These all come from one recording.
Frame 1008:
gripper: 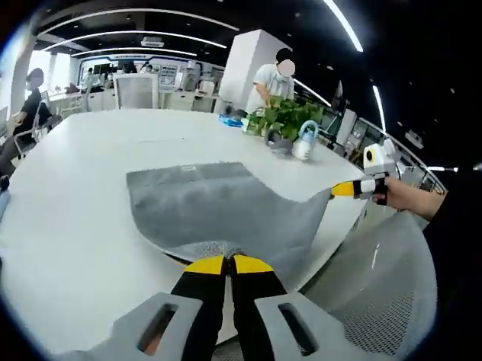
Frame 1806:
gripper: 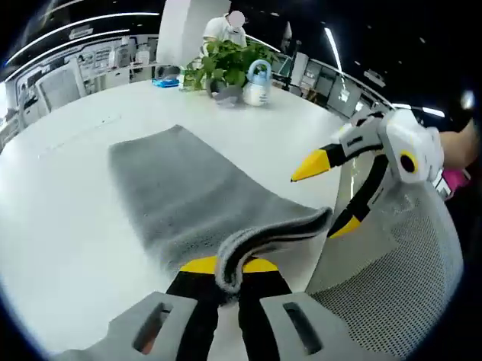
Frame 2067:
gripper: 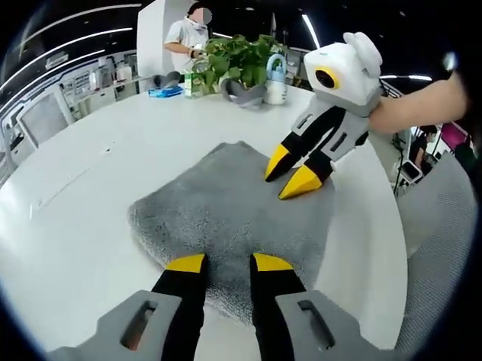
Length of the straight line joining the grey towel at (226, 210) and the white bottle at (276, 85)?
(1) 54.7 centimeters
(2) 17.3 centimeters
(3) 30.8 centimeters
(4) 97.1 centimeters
(1) 54.7 centimeters
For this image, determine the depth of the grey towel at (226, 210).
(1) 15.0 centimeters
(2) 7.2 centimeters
(1) 15.0 centimeters
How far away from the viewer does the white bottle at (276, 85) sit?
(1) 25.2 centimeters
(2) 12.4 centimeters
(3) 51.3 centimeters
(3) 51.3 centimeters
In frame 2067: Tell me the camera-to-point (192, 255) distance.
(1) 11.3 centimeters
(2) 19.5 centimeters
(1) 11.3 centimeters
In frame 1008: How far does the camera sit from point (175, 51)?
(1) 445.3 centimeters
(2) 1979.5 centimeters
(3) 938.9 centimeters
(1) 445.3 centimeters
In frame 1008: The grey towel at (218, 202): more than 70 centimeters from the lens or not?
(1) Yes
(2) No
(2) No
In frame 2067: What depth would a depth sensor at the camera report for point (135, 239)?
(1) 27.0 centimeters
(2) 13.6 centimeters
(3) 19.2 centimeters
(2) 13.6 centimeters
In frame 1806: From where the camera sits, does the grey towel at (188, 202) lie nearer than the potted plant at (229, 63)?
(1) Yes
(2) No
(1) Yes
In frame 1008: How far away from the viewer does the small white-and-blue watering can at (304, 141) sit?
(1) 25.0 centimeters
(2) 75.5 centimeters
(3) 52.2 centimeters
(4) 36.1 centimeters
(2) 75.5 centimeters
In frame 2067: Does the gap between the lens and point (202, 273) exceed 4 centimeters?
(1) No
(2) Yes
(2) Yes
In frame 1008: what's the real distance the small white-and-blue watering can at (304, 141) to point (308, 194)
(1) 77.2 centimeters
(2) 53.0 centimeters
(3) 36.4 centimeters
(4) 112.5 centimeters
(3) 36.4 centimeters
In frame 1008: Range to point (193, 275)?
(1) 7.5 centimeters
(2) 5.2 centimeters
(1) 7.5 centimeters
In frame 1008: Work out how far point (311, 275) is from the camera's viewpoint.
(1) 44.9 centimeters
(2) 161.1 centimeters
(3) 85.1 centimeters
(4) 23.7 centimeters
(4) 23.7 centimeters
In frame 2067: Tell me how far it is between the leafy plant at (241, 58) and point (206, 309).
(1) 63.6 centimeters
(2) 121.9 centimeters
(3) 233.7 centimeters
(1) 63.6 centimeters
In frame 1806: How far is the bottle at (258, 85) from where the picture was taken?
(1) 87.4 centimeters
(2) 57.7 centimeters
(2) 57.7 centimeters
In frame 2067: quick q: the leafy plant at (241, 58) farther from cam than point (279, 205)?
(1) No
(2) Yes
(2) Yes
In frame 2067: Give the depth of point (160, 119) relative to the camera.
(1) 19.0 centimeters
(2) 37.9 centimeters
(2) 37.9 centimeters
